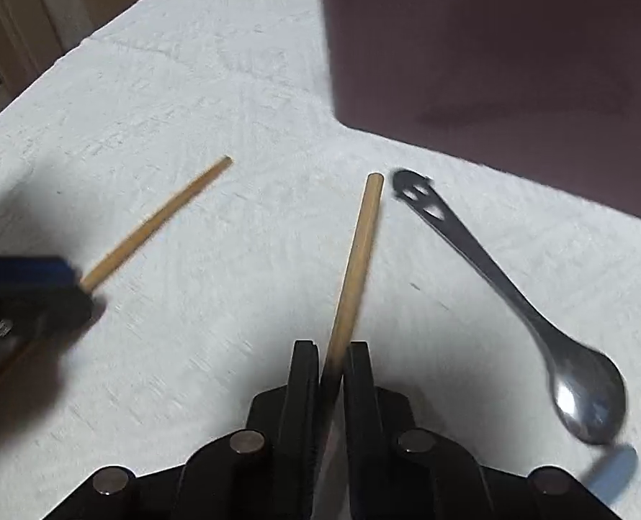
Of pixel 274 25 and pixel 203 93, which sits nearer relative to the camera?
pixel 203 93

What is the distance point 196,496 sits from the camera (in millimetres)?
63

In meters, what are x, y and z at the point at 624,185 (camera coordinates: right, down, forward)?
(0.127, -0.030, 0.152)

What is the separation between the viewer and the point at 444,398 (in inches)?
5.23

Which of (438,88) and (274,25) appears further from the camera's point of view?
(274,25)

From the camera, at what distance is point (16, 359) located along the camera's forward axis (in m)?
0.15

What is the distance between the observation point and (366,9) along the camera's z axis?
145 millimetres

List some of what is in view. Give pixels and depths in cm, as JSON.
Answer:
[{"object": "spoon", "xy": [514, 300], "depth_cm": 14.8}, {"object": "white cloth", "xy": [161, 99], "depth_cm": 22.8}, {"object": "maroon utensil holder", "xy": [536, 56], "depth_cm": 12.9}]

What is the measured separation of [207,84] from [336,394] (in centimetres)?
18.3

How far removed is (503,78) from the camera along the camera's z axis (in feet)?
0.47

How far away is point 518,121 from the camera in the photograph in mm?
155

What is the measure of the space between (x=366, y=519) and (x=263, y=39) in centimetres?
26.4

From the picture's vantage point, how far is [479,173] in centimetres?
18.0

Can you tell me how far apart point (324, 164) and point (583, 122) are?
4.32 inches

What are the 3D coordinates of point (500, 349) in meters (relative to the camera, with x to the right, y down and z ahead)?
(0.060, 0.031, 0.140)

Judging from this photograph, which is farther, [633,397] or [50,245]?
[50,245]

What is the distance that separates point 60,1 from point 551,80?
25.22 inches

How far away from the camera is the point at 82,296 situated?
0.481ft
